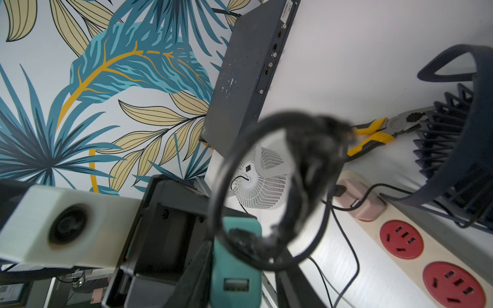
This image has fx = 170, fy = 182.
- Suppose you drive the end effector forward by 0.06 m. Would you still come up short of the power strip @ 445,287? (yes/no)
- No
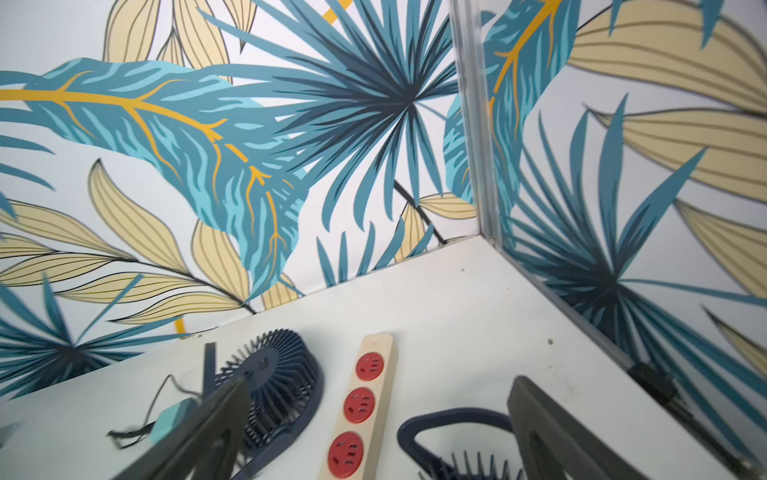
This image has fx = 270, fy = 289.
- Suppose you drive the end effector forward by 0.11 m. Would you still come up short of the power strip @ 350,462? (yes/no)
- No
